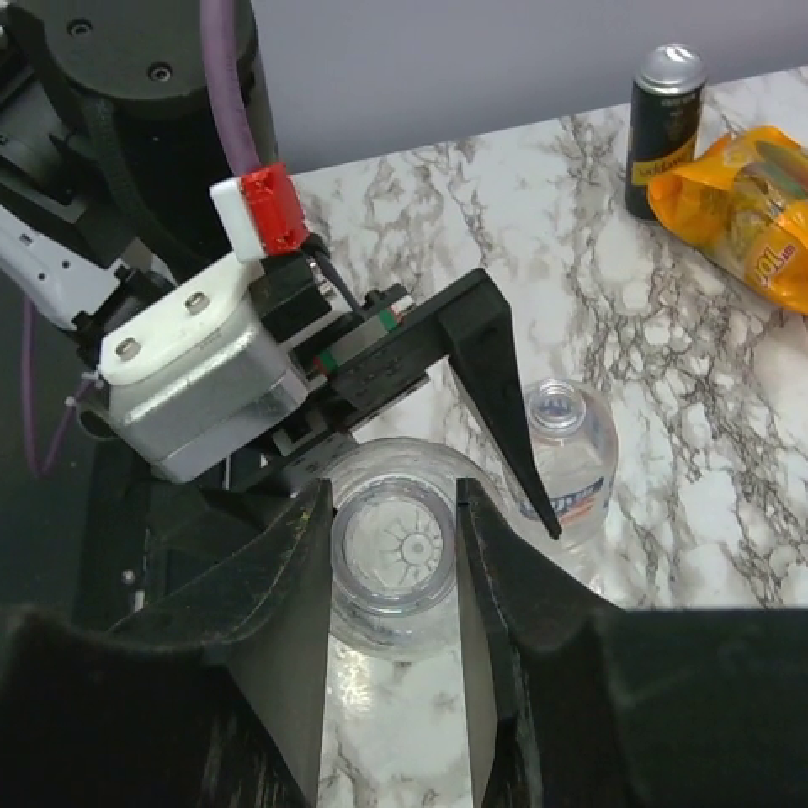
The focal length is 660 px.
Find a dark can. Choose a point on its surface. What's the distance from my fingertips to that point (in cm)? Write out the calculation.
Where the fingertips would meet: pixel (398, 495), depth ≈ 14.9 cm
Dark can: pixel (669, 83), depth ≈ 50.4 cm
Ahead = object depth − fingertip depth = 50.4 − 14.9 = 35.5 cm
Right of the fingertips ≈ 19.4 cm
Down from the fingertips ≈ -26.9 cm
Total distance = √(ahead² + right² + down²) = √(35.5² + 19.4² + (-26.9)²) = 48.6 cm
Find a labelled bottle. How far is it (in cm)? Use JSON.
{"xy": [573, 428], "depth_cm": 34.8}
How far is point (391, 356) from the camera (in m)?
0.216
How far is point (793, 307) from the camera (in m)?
0.507
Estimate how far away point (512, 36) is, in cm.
66.7
